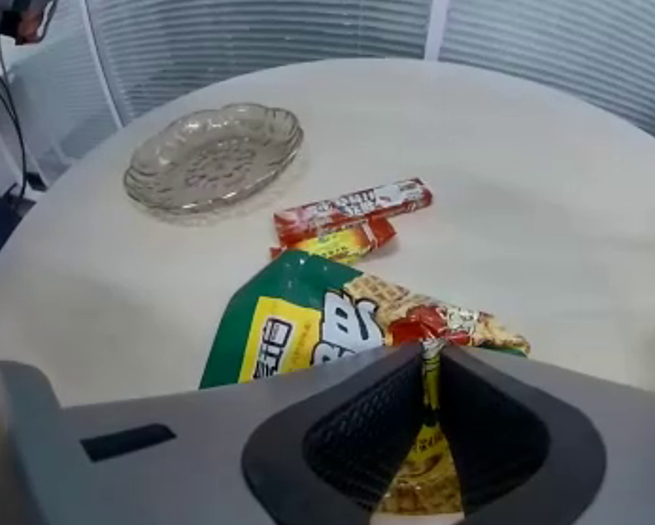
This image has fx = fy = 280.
Estimate depth: the spot at 448,206.
1) 33.1 cm 2) 13.6 cm 3) 21.2 cm
3)
Tell me the distance between the camera and the spot at 435,50.
1) 24.0 cm 2) 96.2 cm 3) 12.0 cm 4) 48.0 cm
4)
Camera-to-spot at 646,191 range?
1) 19.1 cm 2) 37.3 cm
1)
What is the distance between the spot at 338,386 and the spot at 435,50, measured point to point?
1) 45.5 cm 2) 21.1 cm 3) 31.0 cm 4) 66.8 cm
4)
Please report how much more distance separates the camera from the spot at 514,50 than from the spot at 193,146.
1) 14.1 cm 2) 26.1 cm
1)
Give the depth of the spot at 184,184 relative to the camera.
1) 49.4 cm 2) 100.4 cm 3) 24.3 cm
3)
Estimate depth: the spot at 338,386.
1) 19.3 cm 2) 8.7 cm 3) 13.0 cm
2)
